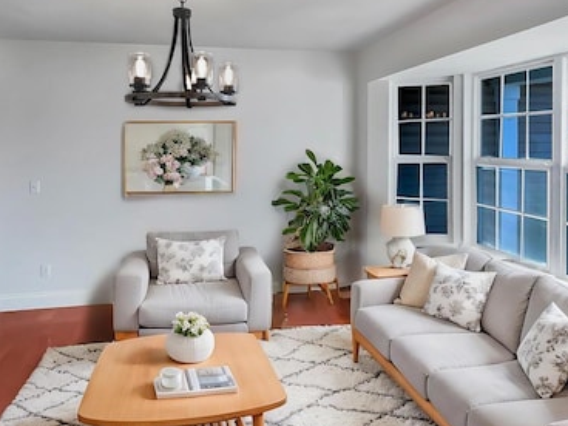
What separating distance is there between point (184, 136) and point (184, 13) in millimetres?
2419

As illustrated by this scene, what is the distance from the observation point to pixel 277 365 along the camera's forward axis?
4096 millimetres

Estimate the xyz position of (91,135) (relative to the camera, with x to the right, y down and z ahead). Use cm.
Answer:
(-178, -71, 570)

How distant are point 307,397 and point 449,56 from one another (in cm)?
246

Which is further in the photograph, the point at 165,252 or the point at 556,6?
the point at 165,252

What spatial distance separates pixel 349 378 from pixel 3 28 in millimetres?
3870

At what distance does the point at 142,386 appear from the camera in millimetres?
2815

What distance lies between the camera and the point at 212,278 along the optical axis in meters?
4.98

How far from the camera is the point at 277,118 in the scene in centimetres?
608

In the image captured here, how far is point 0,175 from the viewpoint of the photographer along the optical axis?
5522mm

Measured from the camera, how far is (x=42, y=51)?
18.3ft

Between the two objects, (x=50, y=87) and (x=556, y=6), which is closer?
(x=556, y=6)

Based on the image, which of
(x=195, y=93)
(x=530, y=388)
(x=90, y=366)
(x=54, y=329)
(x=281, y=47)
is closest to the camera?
(x=530, y=388)

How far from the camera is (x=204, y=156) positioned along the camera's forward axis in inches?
231

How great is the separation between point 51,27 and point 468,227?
380 cm

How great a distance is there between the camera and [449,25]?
4192mm

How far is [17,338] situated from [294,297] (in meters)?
2.60

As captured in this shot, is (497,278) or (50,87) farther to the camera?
(50,87)

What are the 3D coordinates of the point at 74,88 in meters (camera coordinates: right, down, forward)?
(-1.91, -1.13, 5.66)

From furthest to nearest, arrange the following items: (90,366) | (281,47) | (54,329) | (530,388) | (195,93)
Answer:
(281,47), (54,329), (90,366), (195,93), (530,388)

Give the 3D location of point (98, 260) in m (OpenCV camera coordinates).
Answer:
(-1.76, 0.45, 5.75)

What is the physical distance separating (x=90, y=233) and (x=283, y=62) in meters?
2.48

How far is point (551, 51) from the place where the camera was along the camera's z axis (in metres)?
3.96
